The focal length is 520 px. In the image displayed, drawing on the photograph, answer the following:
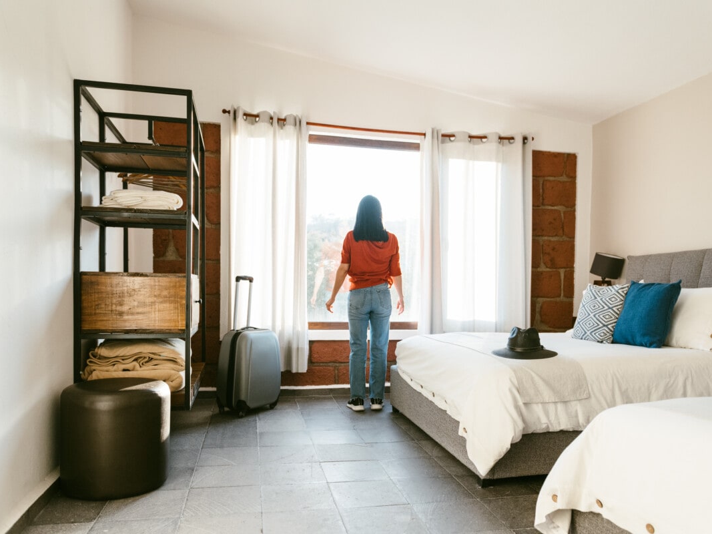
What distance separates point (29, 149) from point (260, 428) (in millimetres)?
2015

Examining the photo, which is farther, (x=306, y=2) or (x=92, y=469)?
(x=306, y=2)

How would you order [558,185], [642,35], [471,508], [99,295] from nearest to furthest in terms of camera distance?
[471,508], [99,295], [642,35], [558,185]

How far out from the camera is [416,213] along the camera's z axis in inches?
179

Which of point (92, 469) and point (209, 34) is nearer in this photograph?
point (92, 469)

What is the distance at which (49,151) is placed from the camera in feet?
7.36

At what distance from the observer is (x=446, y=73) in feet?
13.6

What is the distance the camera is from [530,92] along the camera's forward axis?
4.24 m

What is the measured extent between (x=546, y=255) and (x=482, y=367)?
264 centimetres

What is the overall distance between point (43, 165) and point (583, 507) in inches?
92.6

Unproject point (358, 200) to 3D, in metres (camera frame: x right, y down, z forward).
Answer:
(0.02, -0.57, 4.48)

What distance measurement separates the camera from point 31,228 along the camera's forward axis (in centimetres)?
206

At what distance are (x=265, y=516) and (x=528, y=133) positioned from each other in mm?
3825

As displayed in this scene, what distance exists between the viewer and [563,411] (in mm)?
2332

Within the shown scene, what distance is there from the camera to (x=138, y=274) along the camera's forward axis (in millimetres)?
2571

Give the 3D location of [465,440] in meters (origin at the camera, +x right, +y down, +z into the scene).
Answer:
(0.52, 0.82, 2.47)

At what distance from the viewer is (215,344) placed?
4.09 metres

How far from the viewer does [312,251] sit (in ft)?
14.3

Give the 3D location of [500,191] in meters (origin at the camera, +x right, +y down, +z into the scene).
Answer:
(1.25, -0.65, 4.51)

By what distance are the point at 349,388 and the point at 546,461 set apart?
2.15 meters

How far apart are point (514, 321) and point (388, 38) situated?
2509 millimetres

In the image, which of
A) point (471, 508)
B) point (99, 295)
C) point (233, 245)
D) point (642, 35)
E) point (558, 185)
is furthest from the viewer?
point (558, 185)

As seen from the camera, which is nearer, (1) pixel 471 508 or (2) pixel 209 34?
(1) pixel 471 508
